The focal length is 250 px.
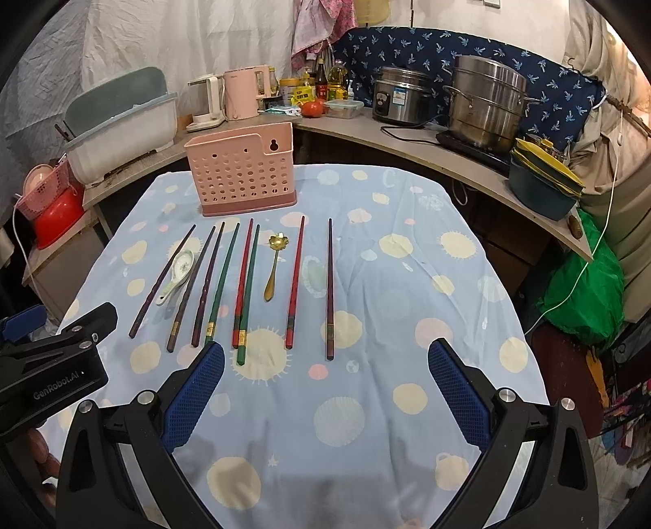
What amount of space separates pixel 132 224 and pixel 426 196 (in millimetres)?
620

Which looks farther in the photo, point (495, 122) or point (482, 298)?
point (495, 122)

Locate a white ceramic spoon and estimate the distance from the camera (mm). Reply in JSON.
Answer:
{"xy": [178, 271], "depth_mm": 327}

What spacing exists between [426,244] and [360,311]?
16.4 centimetres

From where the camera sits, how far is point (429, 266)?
0.34 metres

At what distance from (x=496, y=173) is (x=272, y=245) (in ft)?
2.39

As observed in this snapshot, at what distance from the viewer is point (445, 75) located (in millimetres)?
803

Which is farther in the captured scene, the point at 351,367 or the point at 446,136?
the point at 446,136

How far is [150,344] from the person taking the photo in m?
0.24

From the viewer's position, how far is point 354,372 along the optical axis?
0.779 feet

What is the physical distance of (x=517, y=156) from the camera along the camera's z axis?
457 mm

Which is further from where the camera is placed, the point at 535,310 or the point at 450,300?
the point at 535,310

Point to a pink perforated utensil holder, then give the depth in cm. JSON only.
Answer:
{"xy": [243, 171], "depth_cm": 38.4}

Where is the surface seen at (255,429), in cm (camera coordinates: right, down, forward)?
(-6.5, 14.1, 19.1)

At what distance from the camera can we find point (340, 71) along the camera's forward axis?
0.91 m

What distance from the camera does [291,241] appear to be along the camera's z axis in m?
0.38

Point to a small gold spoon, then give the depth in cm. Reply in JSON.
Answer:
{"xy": [274, 265], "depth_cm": 34.2}

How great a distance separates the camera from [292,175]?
16.43 inches

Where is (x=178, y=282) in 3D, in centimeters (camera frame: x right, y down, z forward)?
(-20.6, 1.1, 30.5)

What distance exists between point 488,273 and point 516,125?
64.3 centimetres
